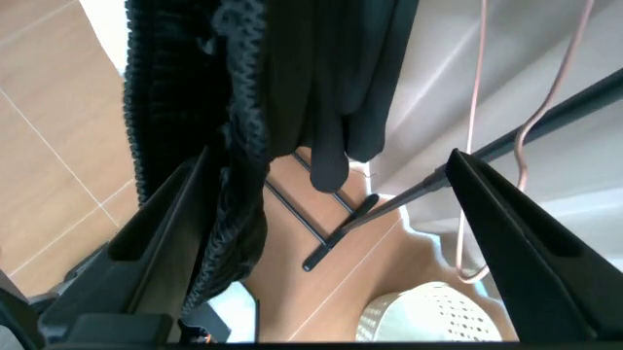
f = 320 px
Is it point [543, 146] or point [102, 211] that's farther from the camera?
point [102, 211]
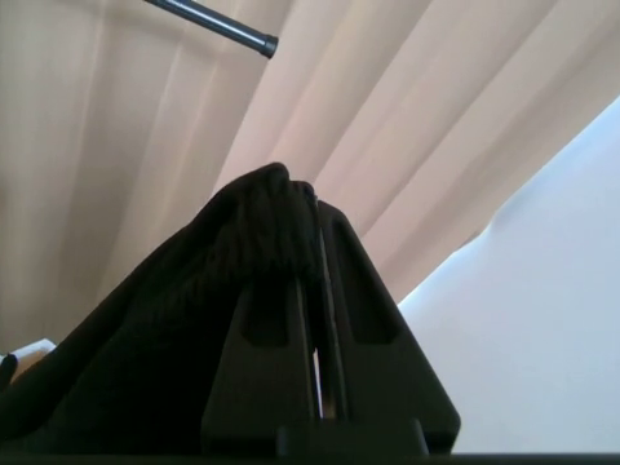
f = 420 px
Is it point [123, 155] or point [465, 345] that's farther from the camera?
point [465, 345]
